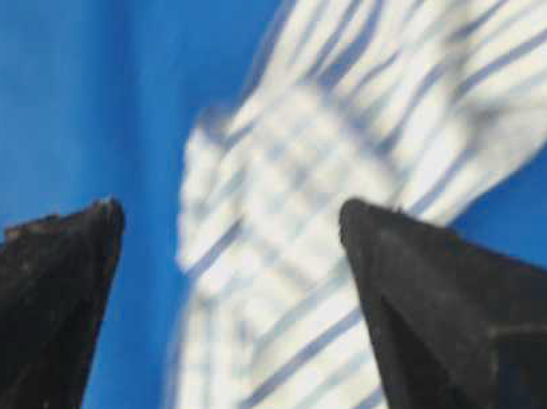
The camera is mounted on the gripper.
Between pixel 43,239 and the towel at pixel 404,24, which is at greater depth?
towel at pixel 404,24
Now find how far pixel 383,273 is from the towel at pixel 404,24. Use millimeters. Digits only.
249
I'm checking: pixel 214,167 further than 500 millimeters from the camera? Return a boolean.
False
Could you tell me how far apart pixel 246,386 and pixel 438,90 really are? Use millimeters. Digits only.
140
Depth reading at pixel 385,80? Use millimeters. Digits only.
351
